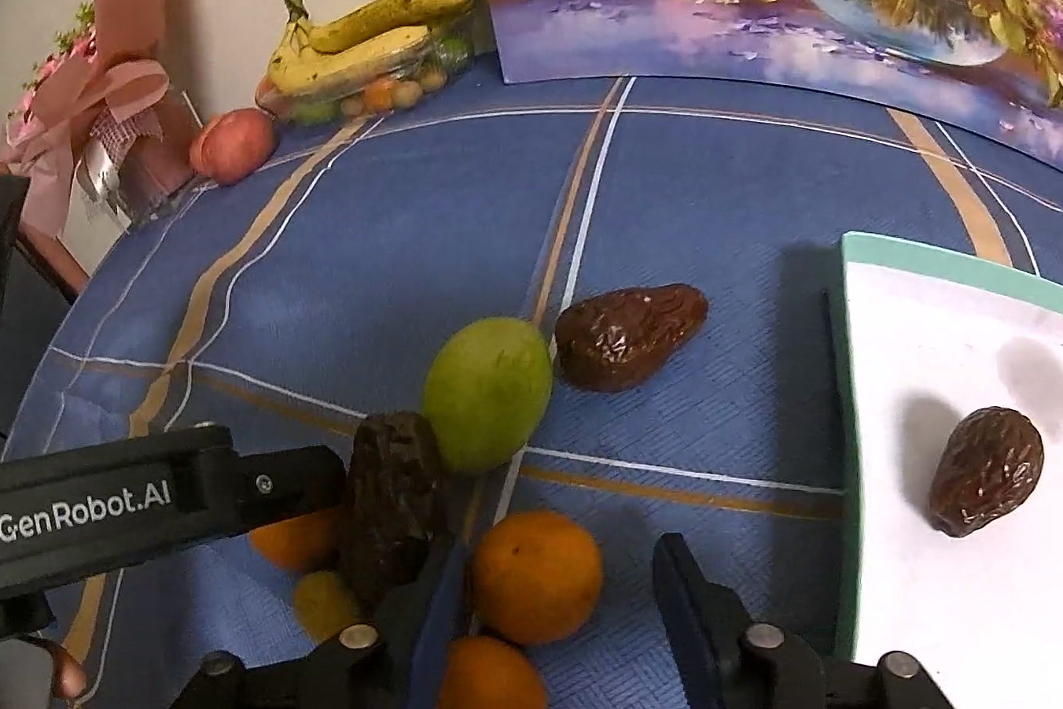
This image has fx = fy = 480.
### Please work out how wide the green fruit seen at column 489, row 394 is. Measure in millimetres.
41 millimetres.

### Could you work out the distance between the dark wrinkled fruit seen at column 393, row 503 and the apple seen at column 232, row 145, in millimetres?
413 millimetres.

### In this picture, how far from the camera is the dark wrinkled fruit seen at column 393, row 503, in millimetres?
122 millimetres.

